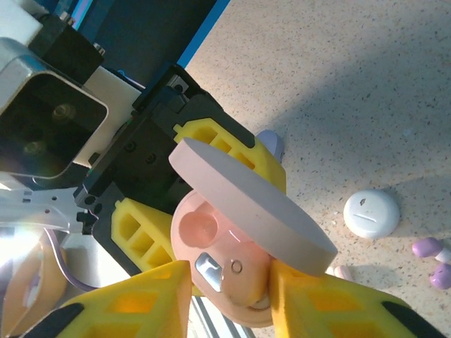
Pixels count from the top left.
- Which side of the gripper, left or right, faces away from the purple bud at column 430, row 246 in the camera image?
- left
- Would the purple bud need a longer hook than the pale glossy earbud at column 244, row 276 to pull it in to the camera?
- yes
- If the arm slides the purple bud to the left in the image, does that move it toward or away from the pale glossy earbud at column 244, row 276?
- toward
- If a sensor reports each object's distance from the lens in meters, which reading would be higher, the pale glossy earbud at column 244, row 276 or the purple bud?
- the purple bud
